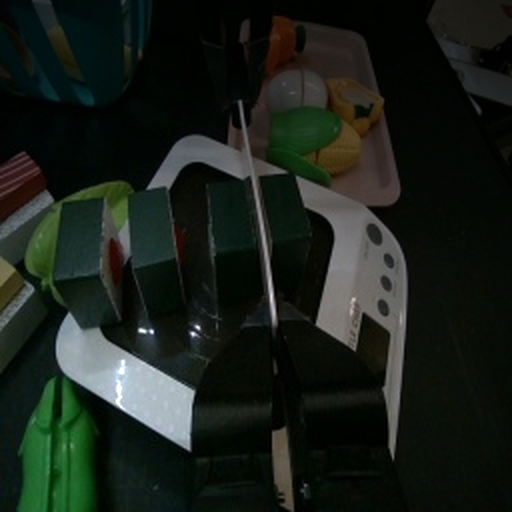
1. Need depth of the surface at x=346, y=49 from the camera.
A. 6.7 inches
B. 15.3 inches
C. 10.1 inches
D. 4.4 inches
B.
